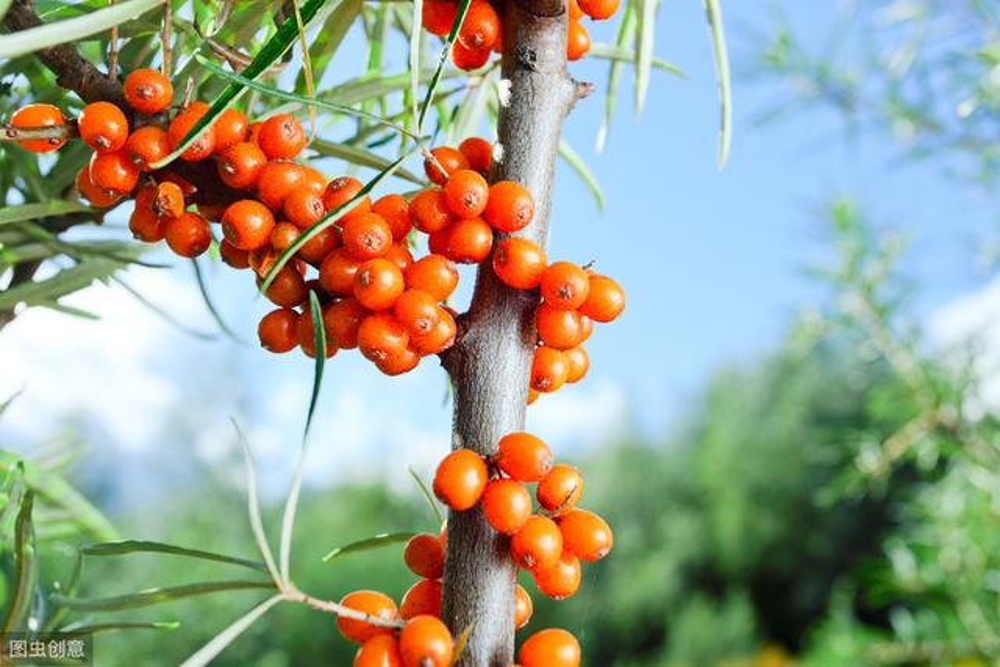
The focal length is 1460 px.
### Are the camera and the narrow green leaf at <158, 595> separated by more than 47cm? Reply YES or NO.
NO.

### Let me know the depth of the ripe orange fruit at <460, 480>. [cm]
19.9cm.

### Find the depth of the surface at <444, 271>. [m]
0.213m.

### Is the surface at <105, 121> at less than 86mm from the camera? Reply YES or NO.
NO.

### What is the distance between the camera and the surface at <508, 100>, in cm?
21.8cm.

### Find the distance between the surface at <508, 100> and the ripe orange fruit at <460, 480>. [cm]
5.8cm.

